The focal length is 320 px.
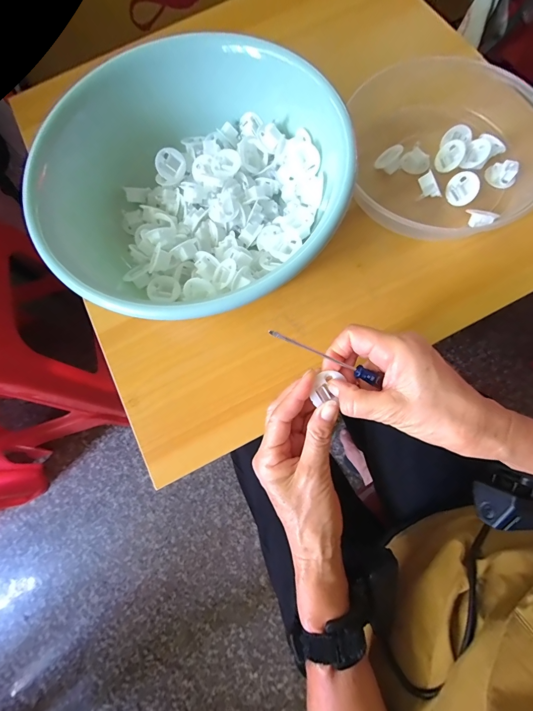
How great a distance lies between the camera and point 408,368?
0.727 ft

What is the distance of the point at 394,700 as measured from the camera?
0.893 feet

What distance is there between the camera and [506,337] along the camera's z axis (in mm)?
861

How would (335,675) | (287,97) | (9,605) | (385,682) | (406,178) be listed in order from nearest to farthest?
1. (335,675)
2. (385,682)
3. (287,97)
4. (406,178)
5. (9,605)

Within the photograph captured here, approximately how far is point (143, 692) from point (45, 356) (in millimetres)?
756

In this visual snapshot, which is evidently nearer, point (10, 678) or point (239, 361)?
point (239, 361)

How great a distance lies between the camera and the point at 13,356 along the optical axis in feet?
1.71

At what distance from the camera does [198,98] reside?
0.36 metres

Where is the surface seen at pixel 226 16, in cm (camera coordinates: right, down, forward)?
(-7.3, -61.8, 58.2)

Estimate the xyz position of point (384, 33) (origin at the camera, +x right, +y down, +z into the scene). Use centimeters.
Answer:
(18.7, -51.1, 50.5)

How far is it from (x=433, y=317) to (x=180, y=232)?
0.29 m

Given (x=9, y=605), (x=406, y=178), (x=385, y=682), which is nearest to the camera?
(x=385, y=682)

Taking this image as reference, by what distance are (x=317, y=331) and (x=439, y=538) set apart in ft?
0.81

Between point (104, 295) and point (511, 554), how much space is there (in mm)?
425

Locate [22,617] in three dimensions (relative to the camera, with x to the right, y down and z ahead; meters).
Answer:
(-0.574, 0.614, 0.748)

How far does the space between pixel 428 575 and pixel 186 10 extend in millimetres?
1071

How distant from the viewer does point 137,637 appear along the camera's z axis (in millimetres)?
724

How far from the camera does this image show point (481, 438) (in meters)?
0.21

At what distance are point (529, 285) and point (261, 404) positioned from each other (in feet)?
1.02

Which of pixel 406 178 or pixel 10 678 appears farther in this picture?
pixel 10 678

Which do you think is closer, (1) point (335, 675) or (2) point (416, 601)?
(1) point (335, 675)

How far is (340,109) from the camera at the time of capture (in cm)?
29.1

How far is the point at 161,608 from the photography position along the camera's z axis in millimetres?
739
